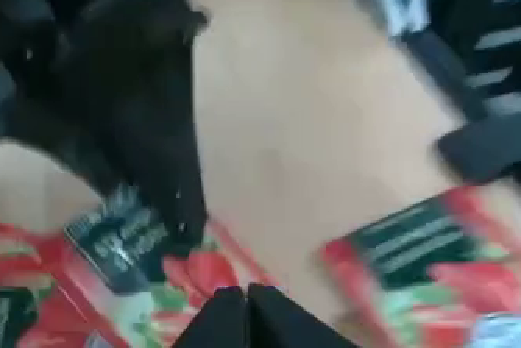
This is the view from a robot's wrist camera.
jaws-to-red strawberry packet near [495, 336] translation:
Right 85 millimeters, down 36 millimeters and forward 38 millimeters.
